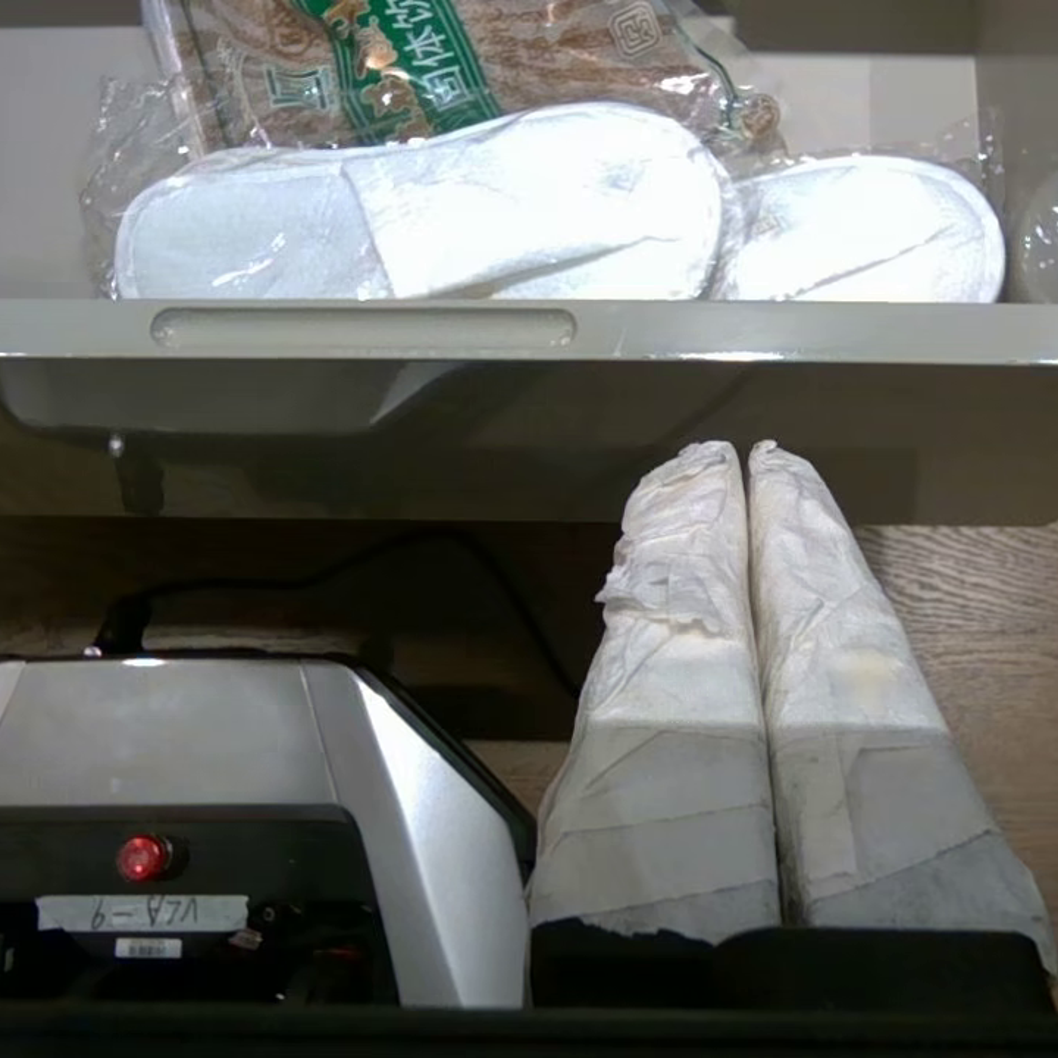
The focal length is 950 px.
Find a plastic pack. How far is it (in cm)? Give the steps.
Pixel: (297, 71)
Edges: (166, 74), (740, 78)
Apparent span = √((740 - 166)² + (78 - 74)²) = 574 px
Actual span ≈ 28.7 cm
Distance from the camera = focal length · actual span / apparent span = 950 · 28.7 / 574 = 47.5 cm
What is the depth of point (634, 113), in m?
0.421
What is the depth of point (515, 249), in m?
0.413
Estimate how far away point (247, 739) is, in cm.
57.8
